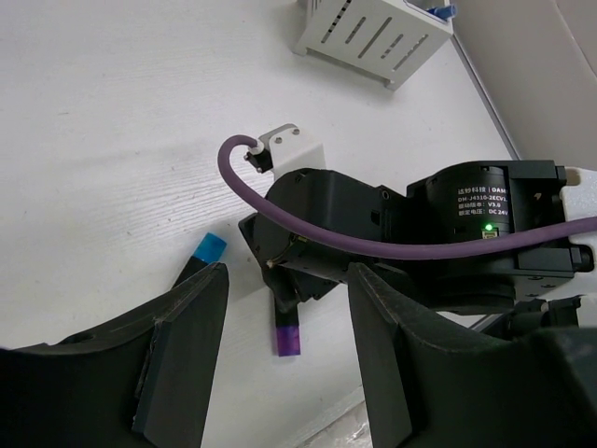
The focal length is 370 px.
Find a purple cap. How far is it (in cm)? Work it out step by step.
Pixel: (287, 338)
Edges: (287, 326), (289, 355)
Size in the image = √((289 - 287)² + (355 - 326)²) = 29 px
Real size ≈ 3.2 cm
Distance from the camera = focal length · real size / size in the image = 370 · 3.2 / 29 = 40.8 cm
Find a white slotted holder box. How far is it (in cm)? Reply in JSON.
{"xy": [373, 33], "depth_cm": 50.4}
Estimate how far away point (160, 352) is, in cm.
7.9
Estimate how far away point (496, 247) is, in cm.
17.6
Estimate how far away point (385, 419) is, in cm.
8.6
